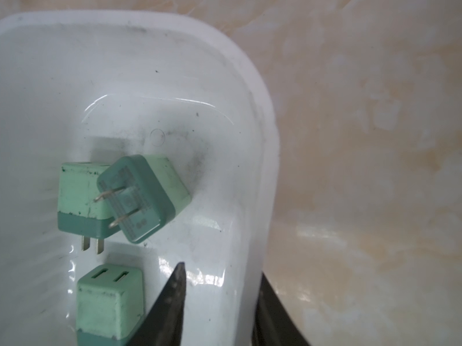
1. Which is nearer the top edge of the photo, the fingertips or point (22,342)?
The fingertips are closer to the top edge than point (22,342).
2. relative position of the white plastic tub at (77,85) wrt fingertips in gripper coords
3.4 inches left, 3.1 inches up and 2.4 inches forward from the fingertips.
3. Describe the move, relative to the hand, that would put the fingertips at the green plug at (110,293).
2.6 inches left, 1.0 inches down and 0.4 inches forward.
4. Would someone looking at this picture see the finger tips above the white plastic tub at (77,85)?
No.
